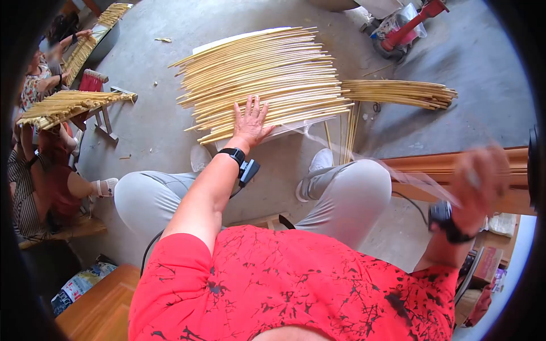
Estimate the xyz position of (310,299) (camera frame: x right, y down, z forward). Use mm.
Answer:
(44, 158, 165)

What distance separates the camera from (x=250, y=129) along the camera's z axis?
0.468 metres

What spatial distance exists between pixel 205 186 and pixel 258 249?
14.9 cm

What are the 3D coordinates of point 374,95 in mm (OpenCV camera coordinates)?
(444, -324, 631)

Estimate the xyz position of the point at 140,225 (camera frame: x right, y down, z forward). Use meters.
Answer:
(-0.270, 0.115, 0.262)

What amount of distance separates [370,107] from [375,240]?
79.9 cm

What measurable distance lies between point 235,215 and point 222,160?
1.443 ft

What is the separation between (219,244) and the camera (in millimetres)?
224

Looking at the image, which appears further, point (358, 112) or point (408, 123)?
point (358, 112)

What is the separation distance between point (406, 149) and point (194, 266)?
0.675 meters

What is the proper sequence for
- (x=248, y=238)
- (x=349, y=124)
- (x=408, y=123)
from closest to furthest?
(x=248, y=238), (x=408, y=123), (x=349, y=124)

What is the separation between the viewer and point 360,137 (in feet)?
2.760

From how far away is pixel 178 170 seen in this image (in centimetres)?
67.8

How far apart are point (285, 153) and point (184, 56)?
30.26 inches

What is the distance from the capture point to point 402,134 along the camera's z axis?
0.554 metres

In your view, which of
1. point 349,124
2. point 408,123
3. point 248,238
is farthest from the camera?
point 349,124

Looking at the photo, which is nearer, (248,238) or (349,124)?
(248,238)

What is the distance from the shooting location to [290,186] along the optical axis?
762mm

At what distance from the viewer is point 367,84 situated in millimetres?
634

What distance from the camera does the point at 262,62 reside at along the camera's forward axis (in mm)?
520

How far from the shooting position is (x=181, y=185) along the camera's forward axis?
41.2 cm

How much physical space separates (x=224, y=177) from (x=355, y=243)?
33.1cm
